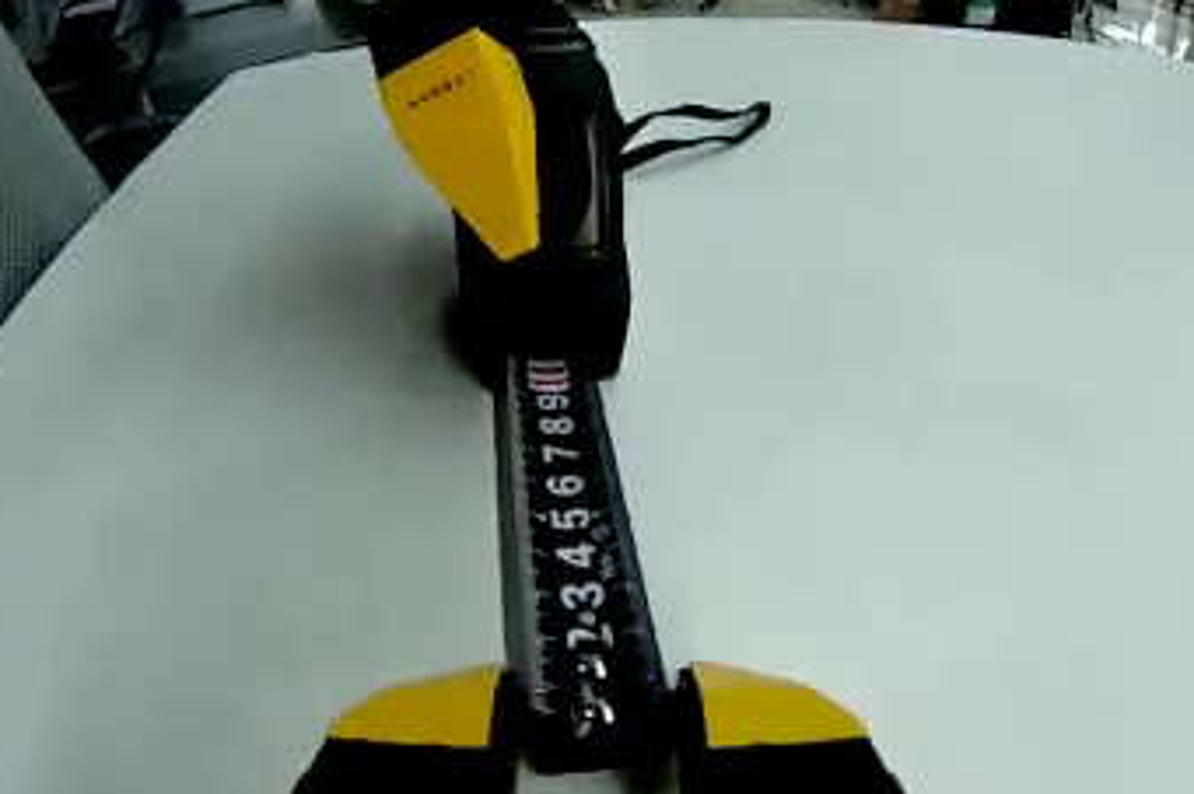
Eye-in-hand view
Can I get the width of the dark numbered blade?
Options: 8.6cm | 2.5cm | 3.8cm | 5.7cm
2.5cm
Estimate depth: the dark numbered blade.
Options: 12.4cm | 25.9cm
12.4cm
